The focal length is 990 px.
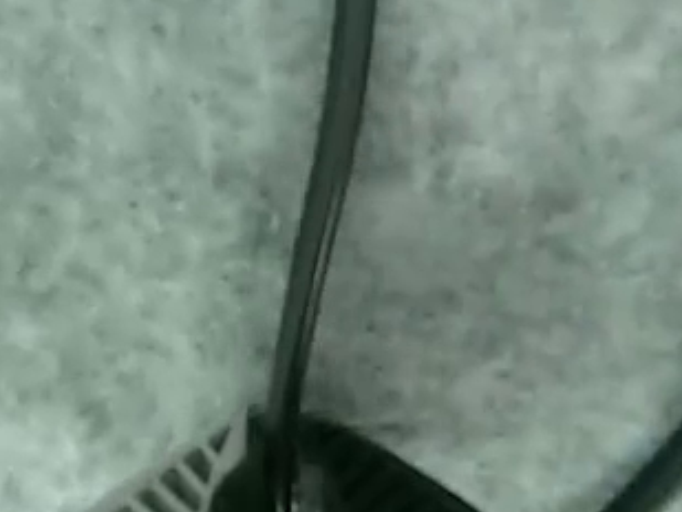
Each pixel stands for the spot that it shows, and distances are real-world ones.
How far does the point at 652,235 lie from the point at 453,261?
22 millimetres

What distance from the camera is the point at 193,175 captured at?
111mm

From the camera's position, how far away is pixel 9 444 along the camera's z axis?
0.12 meters

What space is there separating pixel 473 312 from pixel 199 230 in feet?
0.11

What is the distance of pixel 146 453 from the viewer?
12.4 centimetres

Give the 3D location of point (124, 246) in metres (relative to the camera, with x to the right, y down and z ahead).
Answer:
(-0.025, -0.001, 0.114)

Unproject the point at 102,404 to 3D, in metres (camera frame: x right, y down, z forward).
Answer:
(-0.029, 0.018, 0.122)

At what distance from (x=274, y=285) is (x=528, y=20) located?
40 mm

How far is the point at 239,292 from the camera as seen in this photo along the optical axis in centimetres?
11.5

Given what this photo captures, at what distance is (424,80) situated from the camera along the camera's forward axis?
0.346 ft

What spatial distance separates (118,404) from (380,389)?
0.105ft

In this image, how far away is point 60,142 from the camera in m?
0.11

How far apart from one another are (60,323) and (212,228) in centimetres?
2.2

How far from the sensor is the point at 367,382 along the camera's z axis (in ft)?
0.39

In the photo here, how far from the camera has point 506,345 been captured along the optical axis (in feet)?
0.38

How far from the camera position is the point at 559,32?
0.337 ft

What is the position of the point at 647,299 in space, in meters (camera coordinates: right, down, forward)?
(0.035, 0.005, 0.112)

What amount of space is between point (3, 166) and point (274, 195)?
30 mm
